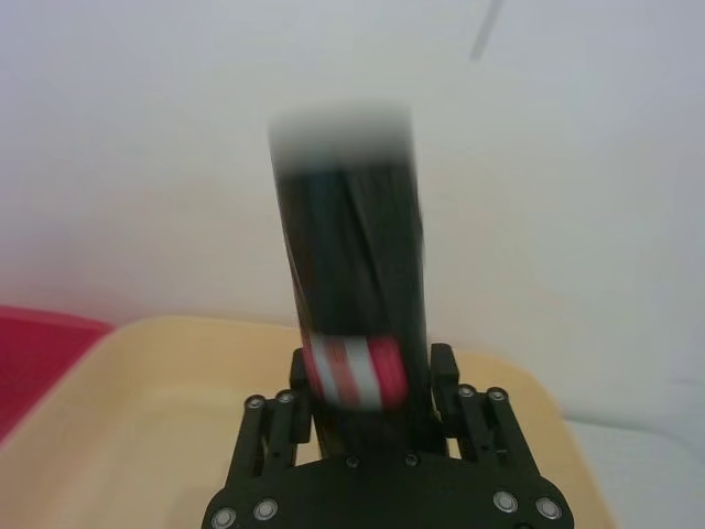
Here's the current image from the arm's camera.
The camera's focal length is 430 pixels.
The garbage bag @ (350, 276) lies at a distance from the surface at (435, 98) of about 251 mm.
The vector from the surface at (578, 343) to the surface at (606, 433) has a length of 88 mm.
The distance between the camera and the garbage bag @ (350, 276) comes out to 125 mm.
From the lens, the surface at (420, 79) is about 325 mm away.
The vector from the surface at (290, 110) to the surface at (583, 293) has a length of 303 mm.
